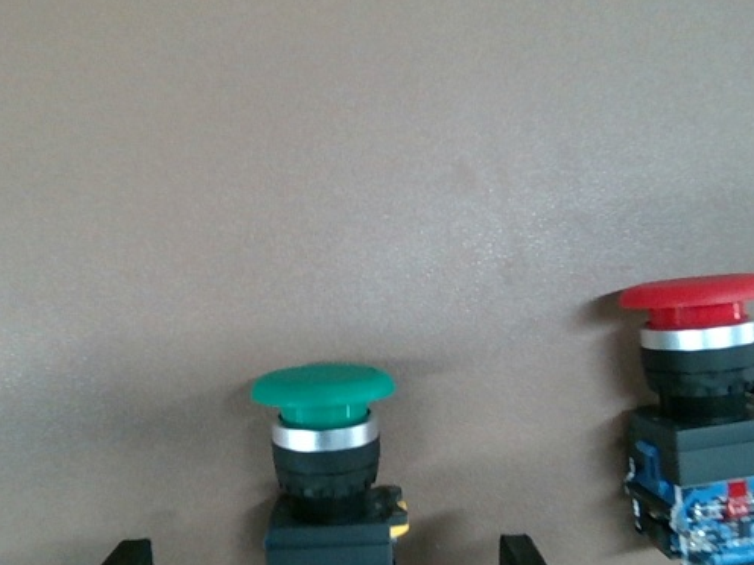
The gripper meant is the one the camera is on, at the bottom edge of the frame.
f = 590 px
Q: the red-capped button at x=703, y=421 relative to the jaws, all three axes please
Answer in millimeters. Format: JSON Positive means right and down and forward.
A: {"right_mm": 100, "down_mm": -37, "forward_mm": -5}
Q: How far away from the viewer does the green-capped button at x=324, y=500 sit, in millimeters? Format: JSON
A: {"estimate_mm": 153}
